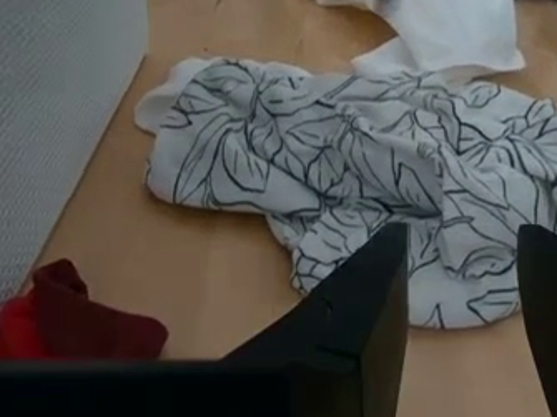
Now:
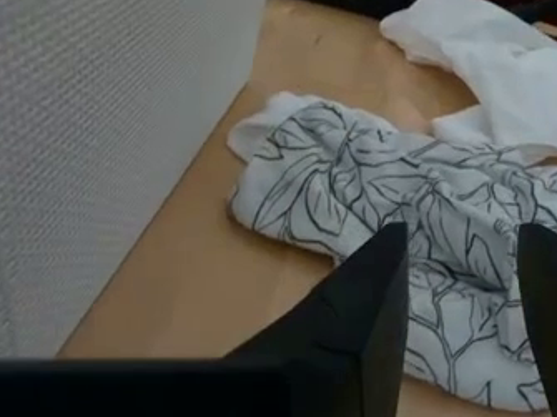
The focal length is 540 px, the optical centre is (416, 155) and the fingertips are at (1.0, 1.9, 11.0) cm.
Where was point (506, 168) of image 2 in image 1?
[426, 93]
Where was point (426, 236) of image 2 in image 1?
[355, 176]
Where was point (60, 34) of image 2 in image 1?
out of view
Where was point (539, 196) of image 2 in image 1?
[461, 114]
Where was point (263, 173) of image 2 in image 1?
[174, 143]
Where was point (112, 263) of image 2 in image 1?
[22, 265]
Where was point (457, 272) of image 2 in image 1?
[392, 205]
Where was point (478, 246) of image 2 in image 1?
[406, 175]
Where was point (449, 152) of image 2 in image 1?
[367, 86]
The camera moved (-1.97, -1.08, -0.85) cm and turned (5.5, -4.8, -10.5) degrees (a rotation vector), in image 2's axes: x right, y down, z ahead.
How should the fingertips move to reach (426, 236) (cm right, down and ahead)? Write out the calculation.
Same point in image 1: (355, 176)
Lens distortion: small
Without the rotation = (355, 176) rotated by (-5.5, 4.8, 10.5) degrees = (392, 220)
Disparity in x = 392 - 426 = -34 px
Pixels from centre = 392 - 416 = -24 px
Depth = (focal length * move right - pixels from centre * move ahead) / disparity = (540 * (-1.97) - (-24) * (-0.85)) / (-34) = (-1063.8 - 20.4) / (-34) = -1084.2 / (-34) = 31.9 cm
Right of the camera = (x - centre x) * depth / focal length = (426 - 416) * 31.9 / 540 = 0.6 cm
Down from the camera = (y - centre y) * depth / focal length = (236 - 155) * 31.9 / 540 = 4.8 cm
Offset = (right, down, depth) - fingertips = (0.6, 4.8, 31.9) - (1.0, 1.9, 11.0) = (-0.4, 2.9, 20.9) cm
If I closed now, would that point be between the fingertips? no
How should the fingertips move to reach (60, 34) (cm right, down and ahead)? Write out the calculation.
Same point in image 1: out of view, so can't triangulate
Estimated depth: about 15.8 cm
Right of the camera = (x - centre x) * depth / focal length = (60 - 416) * 15.8 / 540 = -10.4 cm
Down from the camera = (y - centre y) * depth / focal length = (34 - 155) * 15.8 / 540 = -3.5 cm
Offset = (right, down, depth) - fingertips = (-10.4, -3.5, 15.8) - (1.0, 1.9, 11.0) = (-11.4, -5.4, 4.8) cm
If I closed now, would that point be between the fingertips? no
